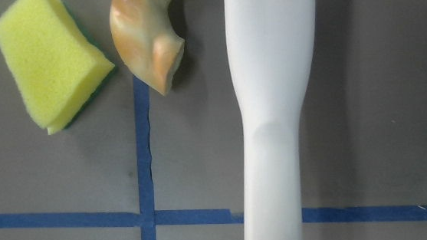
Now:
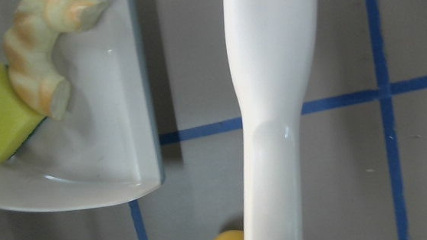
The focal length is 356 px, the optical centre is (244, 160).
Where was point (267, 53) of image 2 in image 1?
moved
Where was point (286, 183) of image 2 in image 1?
moved
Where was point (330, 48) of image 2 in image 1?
[89, 155]
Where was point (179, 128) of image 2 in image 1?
out of view
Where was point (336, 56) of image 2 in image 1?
[94, 165]
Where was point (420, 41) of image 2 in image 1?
[193, 168]
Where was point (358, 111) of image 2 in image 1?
[114, 236]
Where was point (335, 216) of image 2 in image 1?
out of view
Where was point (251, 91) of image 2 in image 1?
moved
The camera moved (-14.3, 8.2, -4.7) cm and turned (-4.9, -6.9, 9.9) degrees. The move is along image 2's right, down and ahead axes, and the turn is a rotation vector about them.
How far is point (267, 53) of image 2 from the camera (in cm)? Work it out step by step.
Match in image 1: it moved, so can't triangulate
Depth by eye: about 14.1 cm
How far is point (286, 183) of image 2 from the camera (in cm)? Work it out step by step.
Match in image 1: it moved, so can't triangulate
Depth by eye: about 13.5 cm
